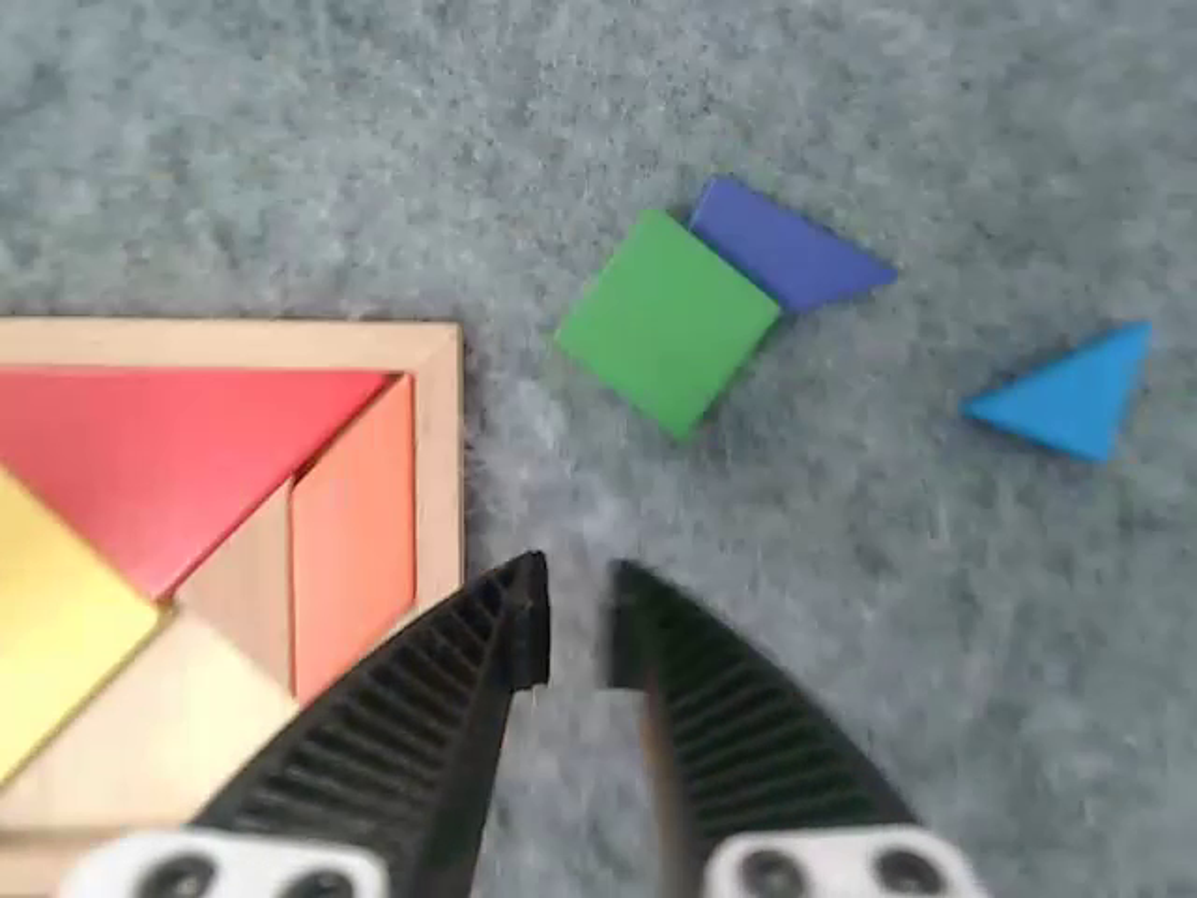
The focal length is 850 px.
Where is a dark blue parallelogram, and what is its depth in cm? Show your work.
Position in the image: (786, 246)
Edge pixels: (695, 207), (851, 296)
Size in the image = sqrt((851 - 695)^2 + (296 - 207)^2) = 180 px
Actual size: about 4.0 cm
Distance from the camera = focal length * actual size / size in the image = 850 * 4.0 / 180 = 18.9 cm
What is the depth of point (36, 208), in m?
0.183
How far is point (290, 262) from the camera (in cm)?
18.7
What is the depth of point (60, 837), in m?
0.190
